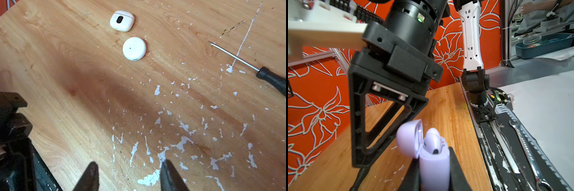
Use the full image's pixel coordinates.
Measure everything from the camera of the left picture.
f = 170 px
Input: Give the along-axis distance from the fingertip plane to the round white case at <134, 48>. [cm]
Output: ~27.7 cm
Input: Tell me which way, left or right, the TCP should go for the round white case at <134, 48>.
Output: right
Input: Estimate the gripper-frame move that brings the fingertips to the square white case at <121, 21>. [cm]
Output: left by 1.4 cm; up by 0.3 cm; forward by 33.3 cm
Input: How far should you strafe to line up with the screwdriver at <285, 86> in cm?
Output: right by 25.4 cm
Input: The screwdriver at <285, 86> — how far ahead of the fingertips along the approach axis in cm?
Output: ~17.5 cm
